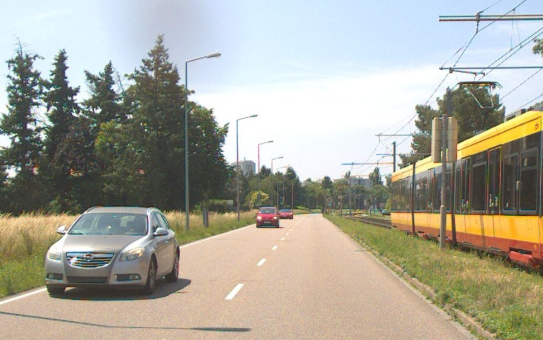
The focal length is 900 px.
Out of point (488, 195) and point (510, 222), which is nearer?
point (510, 222)

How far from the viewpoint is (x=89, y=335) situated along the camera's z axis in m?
11.1

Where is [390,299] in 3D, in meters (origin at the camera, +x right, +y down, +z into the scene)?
(2.08, 2.16, 15.59)

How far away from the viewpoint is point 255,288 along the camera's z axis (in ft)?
57.2

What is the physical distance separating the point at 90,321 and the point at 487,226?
13230mm

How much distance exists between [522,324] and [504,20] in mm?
21067

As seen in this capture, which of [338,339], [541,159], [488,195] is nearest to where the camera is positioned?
[338,339]

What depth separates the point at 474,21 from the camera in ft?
98.0

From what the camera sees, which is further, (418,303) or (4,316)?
(418,303)

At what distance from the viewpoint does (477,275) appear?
54.9ft

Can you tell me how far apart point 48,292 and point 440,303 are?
7160 mm

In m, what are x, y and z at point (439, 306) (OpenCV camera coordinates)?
(2.70, 2.10, 14.30)

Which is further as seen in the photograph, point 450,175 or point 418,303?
point 450,175

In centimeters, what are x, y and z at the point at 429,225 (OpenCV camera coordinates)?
(601, 200, 3385)

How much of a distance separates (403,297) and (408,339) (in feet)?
16.7

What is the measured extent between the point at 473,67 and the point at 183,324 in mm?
20209

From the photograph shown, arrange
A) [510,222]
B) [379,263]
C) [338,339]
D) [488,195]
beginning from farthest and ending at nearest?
[379,263] → [488,195] → [510,222] → [338,339]

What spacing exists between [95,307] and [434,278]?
6801 mm

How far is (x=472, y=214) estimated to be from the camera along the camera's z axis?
24863mm

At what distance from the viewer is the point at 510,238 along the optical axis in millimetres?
20189

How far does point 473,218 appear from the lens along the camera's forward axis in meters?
24.8

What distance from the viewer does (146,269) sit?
16.2 meters

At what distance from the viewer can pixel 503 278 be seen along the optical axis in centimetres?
1510
